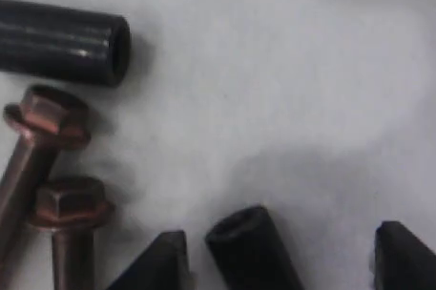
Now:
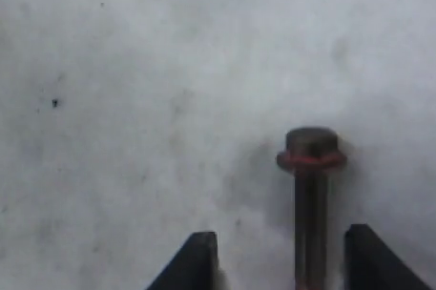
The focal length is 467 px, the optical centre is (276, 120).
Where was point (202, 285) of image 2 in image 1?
on the gripper
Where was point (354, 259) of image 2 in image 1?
on the gripper
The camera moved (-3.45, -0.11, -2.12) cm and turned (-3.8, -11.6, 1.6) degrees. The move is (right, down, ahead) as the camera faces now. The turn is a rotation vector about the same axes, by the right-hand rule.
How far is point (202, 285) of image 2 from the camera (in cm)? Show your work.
Same point in image 1: it moves with the camera, so can't triangulate
Depth ≈ 9.4 cm
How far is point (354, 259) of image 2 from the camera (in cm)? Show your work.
Same point in image 1: it moves with the camera, so can't triangulate
Depth ≈ 10.5 cm
